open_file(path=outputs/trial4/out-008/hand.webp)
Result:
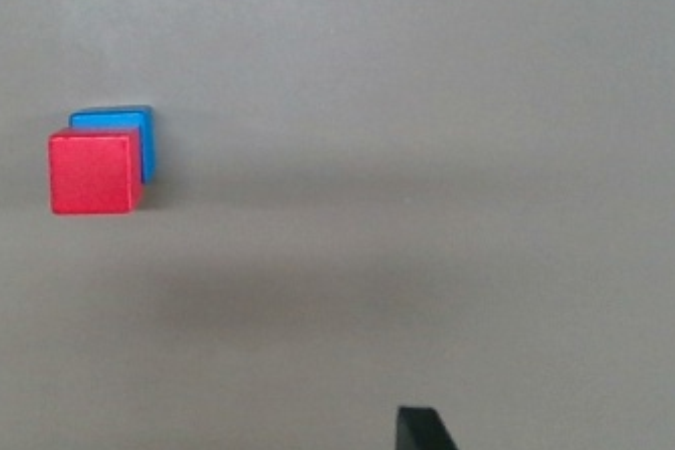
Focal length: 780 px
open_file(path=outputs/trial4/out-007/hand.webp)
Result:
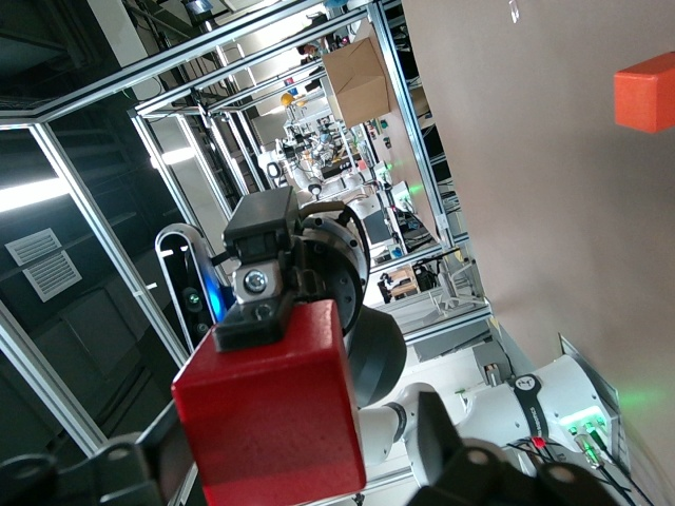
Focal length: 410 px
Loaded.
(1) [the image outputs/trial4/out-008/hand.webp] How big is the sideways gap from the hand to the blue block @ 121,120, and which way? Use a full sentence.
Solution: The left-right offset of the blue block @ 121,120 with respect to the end effector is 5.4 cm to the left.
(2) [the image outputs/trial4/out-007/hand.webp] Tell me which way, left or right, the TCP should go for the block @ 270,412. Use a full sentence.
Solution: For alignment with the block @ 270,412, the direction of travel is left.
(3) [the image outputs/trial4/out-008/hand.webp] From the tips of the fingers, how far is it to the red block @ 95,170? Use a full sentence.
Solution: Measured at the fingertips, my distance to the red block @ 95,170 is 31.2 cm.
